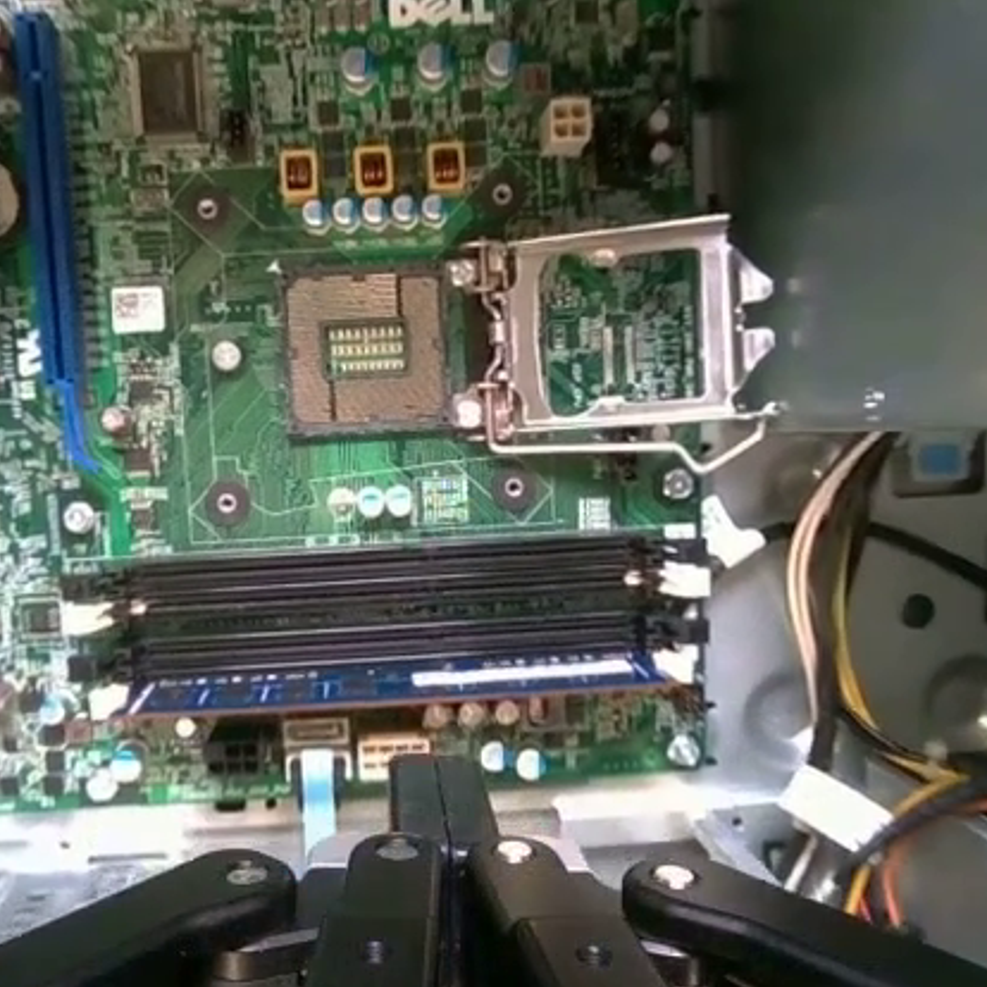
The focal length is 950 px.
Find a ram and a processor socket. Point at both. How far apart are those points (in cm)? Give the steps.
Ram: pixel (389, 687), depth ~ 23.2 cm
Processor socket: pixel (370, 351), depth ~ 24.2 cm
Offset in the image plane ~ 8.5 cm
Depth offset = 24.2 - 23.2 = 1.0 cm
Straight-line distance = sqrt(offset in the image plane**2 + depth offset**2) = sqrt(8.5**2 + 1.0**2) = 8.6 cm
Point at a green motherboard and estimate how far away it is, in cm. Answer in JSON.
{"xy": [220, 456], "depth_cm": 24.6}
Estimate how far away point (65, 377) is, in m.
0.23
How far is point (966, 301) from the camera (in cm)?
15.1
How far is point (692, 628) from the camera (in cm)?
23.7
